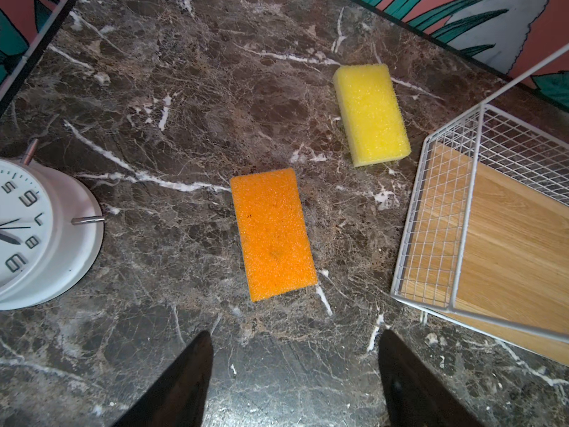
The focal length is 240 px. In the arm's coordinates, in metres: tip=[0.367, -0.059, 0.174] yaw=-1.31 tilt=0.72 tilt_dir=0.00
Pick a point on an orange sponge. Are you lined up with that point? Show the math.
Orange sponge: pixel (275, 243)
Spot straight below the gripper: (262, 297)
Offset right in the image ≈ 0.012 m
Offset up in the image ≈ 0.048 m
Image right, in the arm's axes = (cos(yaw), sin(yaw)) = (cos(-1.31), sin(-1.31)) = (0.258, -0.966)
Image up, in the arm's axes = (-sin(yaw), cos(yaw)) = (0.966, 0.258)
Move = offset right × image right + offset up × image up = 0.012 × (0.258, -0.966) + 0.048 × (0.966, 0.258) = (0.049, 0.001) m
Goal = tip + move = (0.367, -0.059) + (0.049, 0.001) = (0.416, -0.058) m
Length of the move = √(0.049² + 0.001²) = 0.049 m
Lined up (within 0.02 m)? 0.049 ≥ 0.02, so no
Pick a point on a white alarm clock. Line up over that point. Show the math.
White alarm clock: pixel (26, 254)
Spot straight below the gripper: (262, 297)
Offset right in the image ≈ -0.176 m
Offset up in the image ≈ 0.037 m
Image right, in the arm's axes = (cos(yaw), sin(yaw)) = (cos(-1.31), sin(-1.31)) = (0.258, -0.966)
Image up, in the arm's axes = (-sin(yaw), cos(yaw)) = (0.966, 0.258)
Move = offset right × image right + offset up × image up = -0.176 × (0.258, -0.966) + 0.037 × (0.966, 0.258) = (-0.010, 0.180) m
Goal = tip + move = (0.367, -0.059) + (-0.010, 0.180) = (0.357, 0.121) m
Length of the move = √((-0.010)² + 0.180²) = 0.180 m
Lined up to begin with (within 0.02 m)? 0.180 ≥ 0.02, so no
